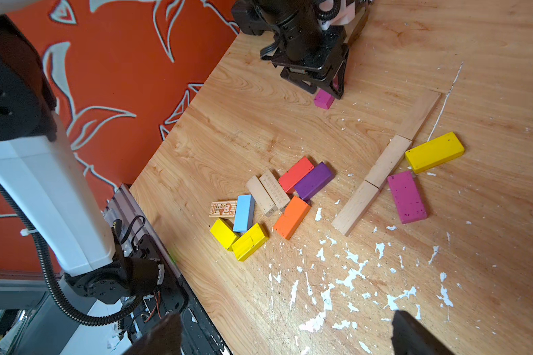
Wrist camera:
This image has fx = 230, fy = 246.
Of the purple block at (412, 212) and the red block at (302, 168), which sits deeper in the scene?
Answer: Between the purple block at (412, 212) and the red block at (302, 168), the greater distance from the camera belongs to the red block.
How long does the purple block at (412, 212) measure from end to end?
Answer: The longest side of the purple block at (412, 212) is approximately 2.4 in.
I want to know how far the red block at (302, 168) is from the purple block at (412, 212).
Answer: The distance of the red block at (302, 168) from the purple block at (412, 212) is about 6.6 in.
